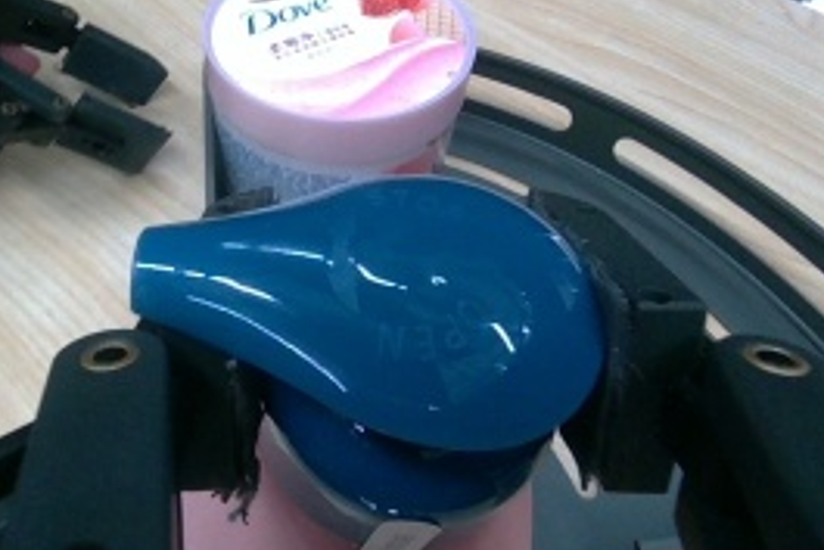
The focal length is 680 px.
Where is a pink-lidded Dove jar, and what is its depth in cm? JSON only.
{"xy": [340, 35], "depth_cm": 23.3}
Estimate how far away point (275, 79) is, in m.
0.219
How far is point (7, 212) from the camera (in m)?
0.270
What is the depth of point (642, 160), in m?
0.289
